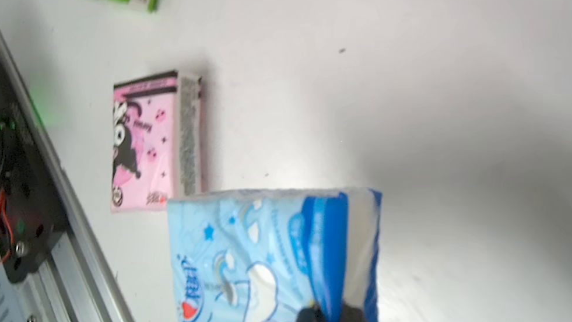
### Interpolating halfway from the boxed blue pack near [270, 252] toward the pink pack near [157, 104], is the new point to the left or right of where you started?
left

### For a time-of-flight sensor at the lens, would the pink pack near [157, 104] or the boxed blue pack near [270, 252] return its echo earlier? Answer the pink pack near [157, 104] or the boxed blue pack near [270, 252].
the boxed blue pack

### To close the gap between the boxed blue pack near [270, 252] and the pink pack near [157, 104] by moving only the boxed blue pack near [270, 252], which way should the arm slide it in the image, left or right?
left

### To drag a selection box from the center of the boxed blue pack near [270, 252] to the center of the pink pack near [157, 104] in top-origin pixel coordinates, would the y displacement be positive or negative?
negative

